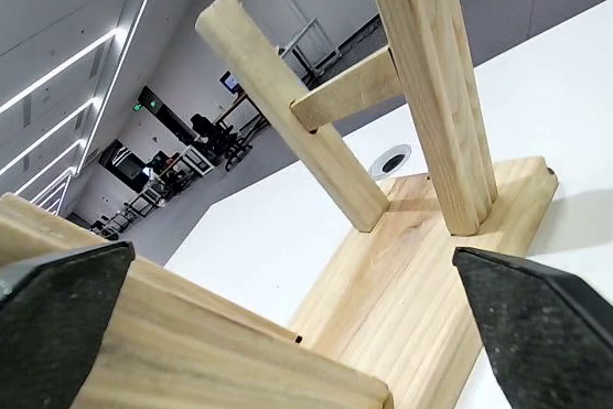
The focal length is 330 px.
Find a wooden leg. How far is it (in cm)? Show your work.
Position in the image: (225, 25)
Edges: (210, 6), (378, 219)
Apparent span = √((378 - 210)² + (219 - 6)²) = 271 px
True span ≈ 20.4 cm
Distance from the camera = focal length · true span / apparent span = 330 · 20.4 / 271 = 24.8 cm
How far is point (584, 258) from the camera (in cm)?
16.8
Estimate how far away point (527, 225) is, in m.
0.193
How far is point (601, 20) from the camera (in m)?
0.293
